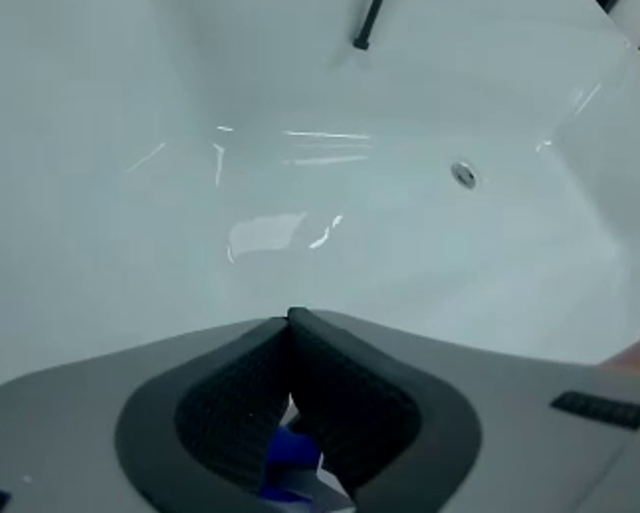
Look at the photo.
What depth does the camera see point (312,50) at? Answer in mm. It's roughly 352 mm from the lens.
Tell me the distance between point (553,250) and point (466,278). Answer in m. About 0.325 m apart.
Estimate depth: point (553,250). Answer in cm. Estimated at 63.8 cm.
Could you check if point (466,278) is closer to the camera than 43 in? yes
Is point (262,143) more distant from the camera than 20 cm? yes
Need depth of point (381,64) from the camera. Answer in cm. It's 41.1 cm away.
